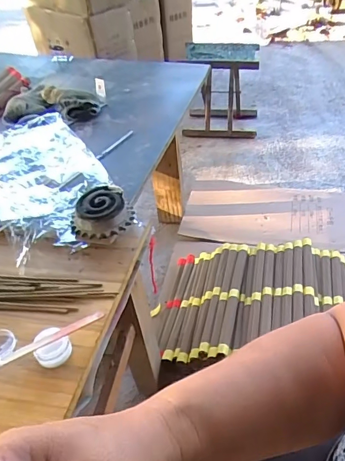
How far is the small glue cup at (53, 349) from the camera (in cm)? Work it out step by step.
Endpoints: (52, 326), (52, 368)
True span ≈ 4.5 cm
Apparent span = 368 - 326 = 42 px
Focal length ≈ 400 px
Depth = focal length · true span / apparent span = 400 · 4.5 / 42 = 42.9 cm
